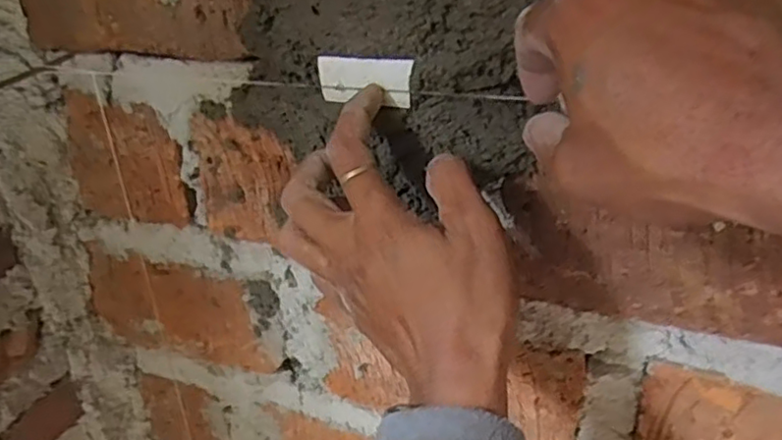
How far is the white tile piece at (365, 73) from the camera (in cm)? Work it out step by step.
Edge pixels: (319, 79), (410, 83)
Actual size ≈ 4.9 cm
Apparent size = √((410 - 319)² + (83 - 79)²) = 91 px
Focal length ≈ 640 px
Distance = focal length · actual size / apparent size = 640 · 4.9 / 91 = 34.5 cm
